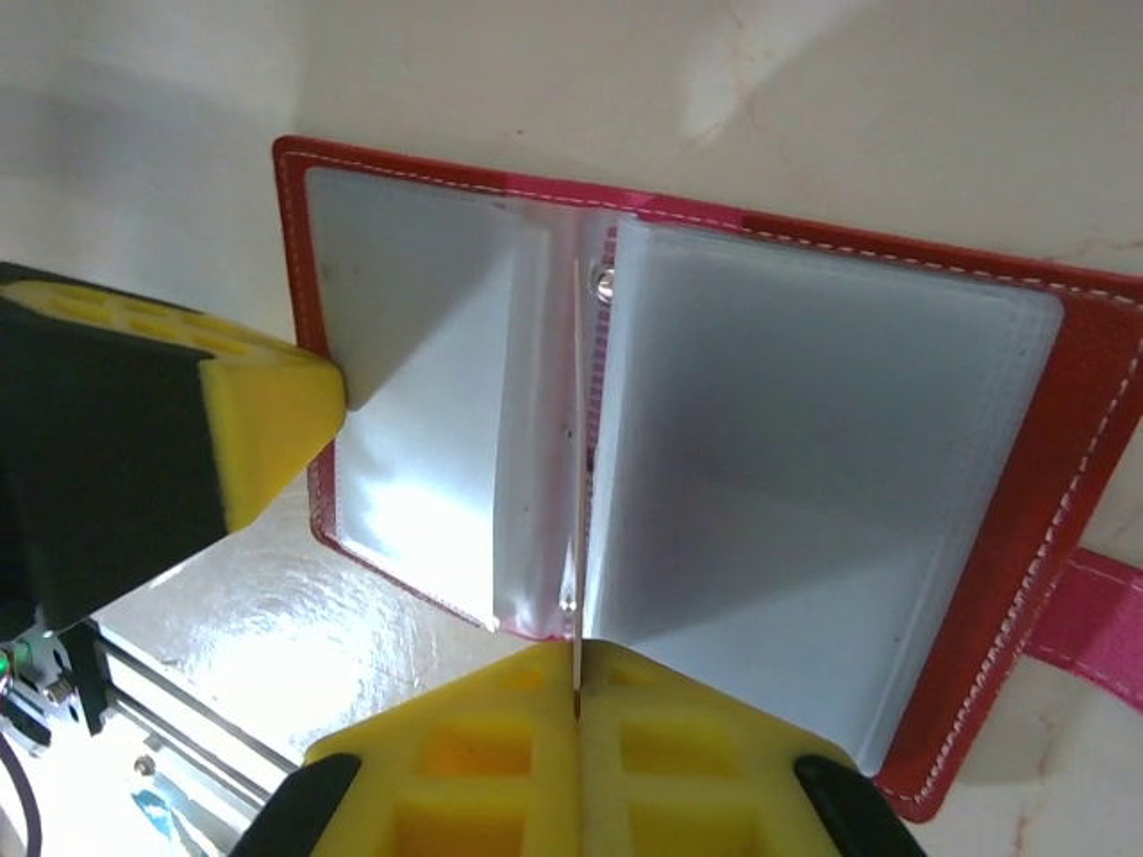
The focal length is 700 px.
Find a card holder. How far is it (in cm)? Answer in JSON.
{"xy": [834, 438], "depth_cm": 10.6}
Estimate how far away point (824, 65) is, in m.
0.097
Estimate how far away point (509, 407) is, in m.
0.135
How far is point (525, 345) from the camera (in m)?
0.128
